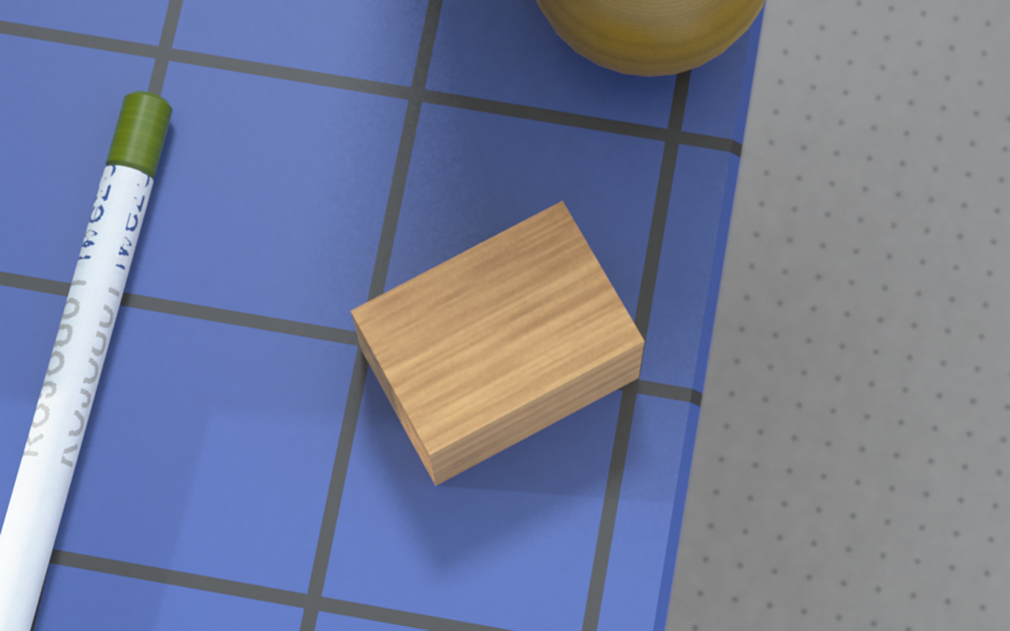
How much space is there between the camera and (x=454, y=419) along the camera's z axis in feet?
1.223

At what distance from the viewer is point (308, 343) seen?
1.316ft

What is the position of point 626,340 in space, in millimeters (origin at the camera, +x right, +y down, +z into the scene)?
(20, 4, 376)

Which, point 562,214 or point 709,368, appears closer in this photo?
point 562,214

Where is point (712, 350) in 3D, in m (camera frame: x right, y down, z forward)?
(0.120, 0.020, 1.339)

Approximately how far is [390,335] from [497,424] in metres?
0.023

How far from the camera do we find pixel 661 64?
1.284ft

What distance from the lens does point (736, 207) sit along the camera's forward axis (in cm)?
136.4

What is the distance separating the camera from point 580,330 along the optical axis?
1.236 feet

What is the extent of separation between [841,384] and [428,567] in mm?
965

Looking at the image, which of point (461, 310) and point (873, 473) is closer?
point (461, 310)

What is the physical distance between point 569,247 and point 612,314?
0.044 feet

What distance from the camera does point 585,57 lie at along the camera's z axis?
1.312 ft

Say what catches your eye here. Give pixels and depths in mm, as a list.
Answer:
- block [499, 342]: 376 mm

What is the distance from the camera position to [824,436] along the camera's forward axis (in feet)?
4.342

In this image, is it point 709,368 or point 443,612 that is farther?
point 709,368

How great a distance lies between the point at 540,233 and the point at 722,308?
3.189 ft

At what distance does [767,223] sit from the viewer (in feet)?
4.463
